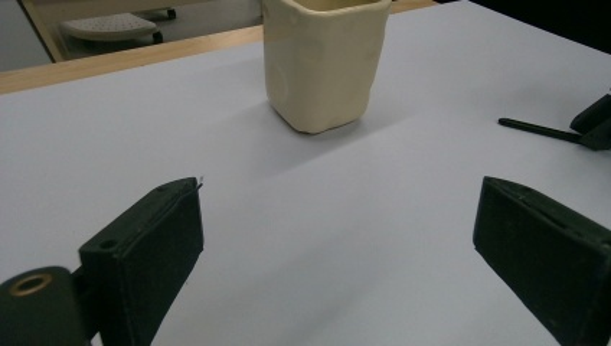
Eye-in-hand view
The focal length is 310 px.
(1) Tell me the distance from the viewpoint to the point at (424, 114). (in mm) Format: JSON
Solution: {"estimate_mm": 319}
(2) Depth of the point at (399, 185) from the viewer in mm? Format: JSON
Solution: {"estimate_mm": 247}
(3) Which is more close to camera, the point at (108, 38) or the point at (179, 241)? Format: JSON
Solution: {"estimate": "point at (179, 241)"}
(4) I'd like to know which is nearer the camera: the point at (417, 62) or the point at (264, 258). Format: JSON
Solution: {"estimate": "point at (264, 258)"}
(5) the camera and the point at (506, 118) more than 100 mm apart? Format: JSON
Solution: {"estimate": true}
